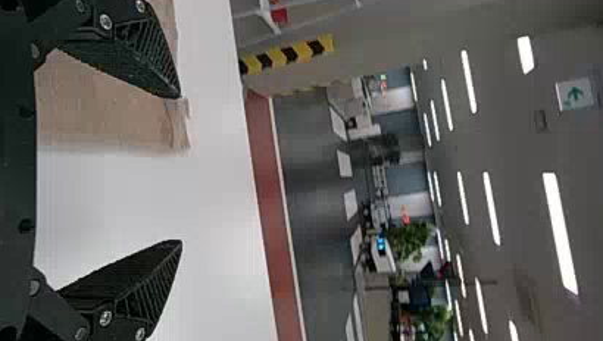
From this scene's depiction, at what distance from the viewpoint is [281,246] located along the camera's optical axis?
2.925m

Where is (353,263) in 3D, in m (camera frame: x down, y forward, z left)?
(1.898, 6.503, -1.060)

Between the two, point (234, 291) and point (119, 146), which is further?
point (234, 291)

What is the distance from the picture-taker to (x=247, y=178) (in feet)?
1.825

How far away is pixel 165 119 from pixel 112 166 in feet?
0.283

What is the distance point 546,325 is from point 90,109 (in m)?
5.577

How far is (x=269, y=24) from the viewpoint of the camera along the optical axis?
1.986 m

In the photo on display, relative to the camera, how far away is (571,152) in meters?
2.967

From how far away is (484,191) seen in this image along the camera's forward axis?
6.030 meters

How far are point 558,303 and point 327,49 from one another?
4039 mm

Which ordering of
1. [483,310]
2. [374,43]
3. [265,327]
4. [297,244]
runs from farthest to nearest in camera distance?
[483,310] → [297,244] → [374,43] → [265,327]

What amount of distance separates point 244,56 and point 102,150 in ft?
6.985

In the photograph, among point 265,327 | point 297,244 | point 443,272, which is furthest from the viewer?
point 443,272

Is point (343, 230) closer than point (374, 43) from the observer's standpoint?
No

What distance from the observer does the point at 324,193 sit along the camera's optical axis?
16.272 feet

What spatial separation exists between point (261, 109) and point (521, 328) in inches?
215.15

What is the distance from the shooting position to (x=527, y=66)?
3.466m

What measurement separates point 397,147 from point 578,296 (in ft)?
35.003

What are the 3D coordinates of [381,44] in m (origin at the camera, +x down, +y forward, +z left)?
(-0.870, 2.189, -0.553)

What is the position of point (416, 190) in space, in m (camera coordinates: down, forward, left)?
(0.843, 13.592, -4.921)

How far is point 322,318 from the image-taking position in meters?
3.861

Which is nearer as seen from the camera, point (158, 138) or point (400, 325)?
point (158, 138)

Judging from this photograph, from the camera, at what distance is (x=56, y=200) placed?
0.798 ft
